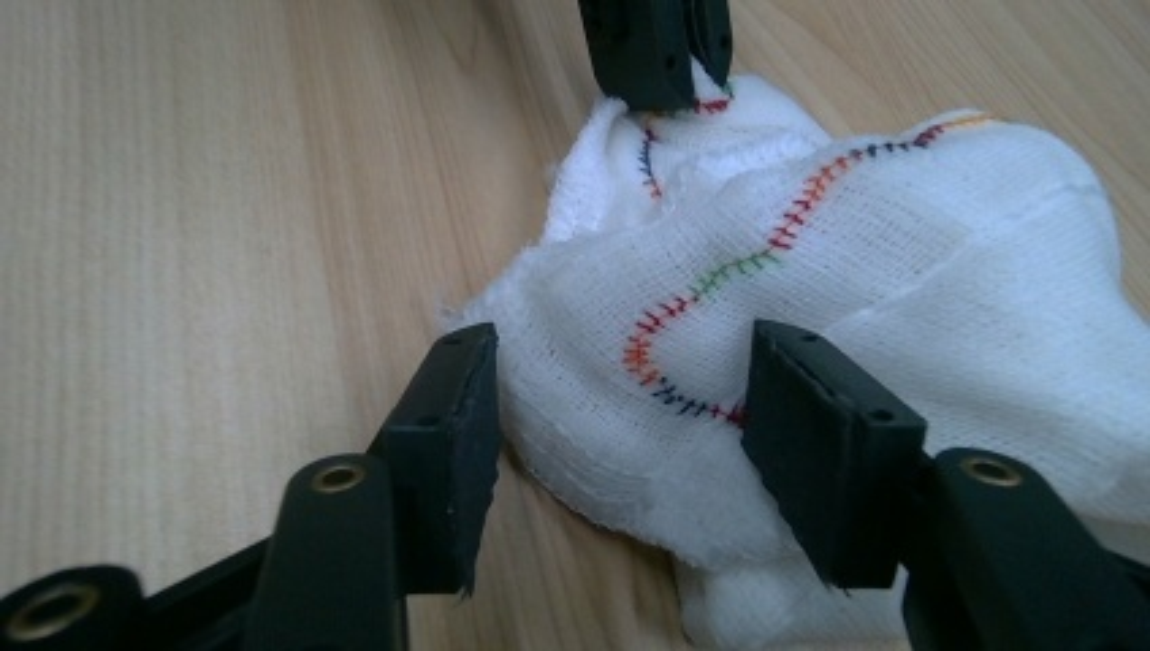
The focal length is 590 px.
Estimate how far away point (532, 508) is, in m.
0.110
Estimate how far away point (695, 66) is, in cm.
12.8
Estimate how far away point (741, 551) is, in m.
0.083
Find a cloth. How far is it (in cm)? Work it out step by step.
Position in the image: (920, 242)
Edges: (514, 444), (1117, 254)
Apparent span = sqrt((1117 - 514)^2 + (444 - 254)^2) = 632 px
True span: about 9.7 cm
Distance = focal length * true span / apparent span = 590 * 9.7 / 632 = 9.1 cm
